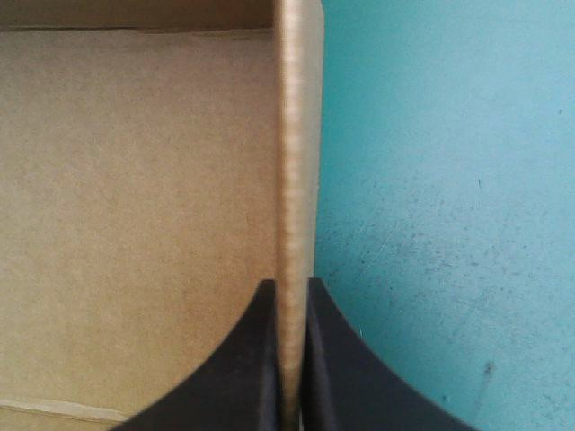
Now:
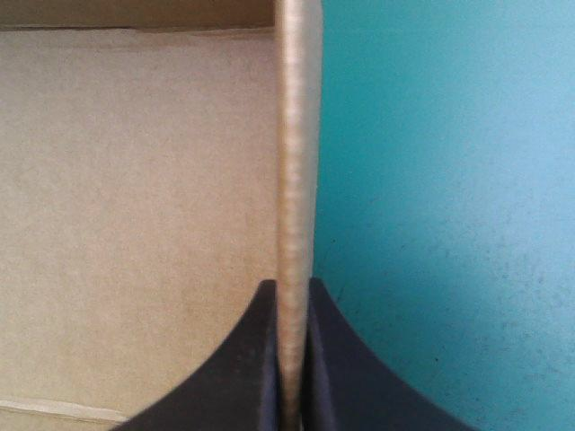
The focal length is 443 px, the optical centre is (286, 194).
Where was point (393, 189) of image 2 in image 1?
[336, 135]
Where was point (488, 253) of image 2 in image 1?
[406, 184]
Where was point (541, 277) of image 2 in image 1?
[442, 200]
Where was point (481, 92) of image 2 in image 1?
[408, 62]
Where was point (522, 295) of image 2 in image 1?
[428, 214]
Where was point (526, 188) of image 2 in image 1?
[437, 136]
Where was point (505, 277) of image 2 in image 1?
[417, 201]
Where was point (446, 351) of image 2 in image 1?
[371, 256]
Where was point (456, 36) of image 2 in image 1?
[392, 16]
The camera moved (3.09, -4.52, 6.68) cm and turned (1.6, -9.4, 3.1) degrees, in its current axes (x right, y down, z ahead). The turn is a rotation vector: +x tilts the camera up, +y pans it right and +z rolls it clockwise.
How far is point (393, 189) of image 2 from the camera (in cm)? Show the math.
In image 1: (336, 135)
Lens distortion: small
With the camera's turn undone = (336, 135) rotated by (-1.6, 9.4, -3.1) degrees = (408, 141)
Shift in y = 141 - 189 = -48 px
Pixels from centre = 141 - 194 = -53 px
Depth = (focal length · move down - pixels from centre · move ahead) / shift = (443 · (-4.52) - (-53) · 6.68) / (-48) = (-2002.36 - (-354.04)) / (-48) = -1648.32 / (-48) = 34.3 cm
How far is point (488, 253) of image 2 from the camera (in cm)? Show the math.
In image 1: (406, 184)
Lens distortion: small
With the camera's turn undone = (406, 184) rotated by (-1.6, 9.4, -3.1) degrees = (488, 187)
Shift in y = 187 - 253 = -66 px
Pixels from centre = 187 - 194 = -7 px
Depth = (focal length · move down - pixels from centre · move ahead) / shift = (443 · (-4.52) - (-7) · 6.68) / (-66) = (-2002.36 - (-46.76)) / (-66) = -1955.6 / (-66) = 29.6 cm
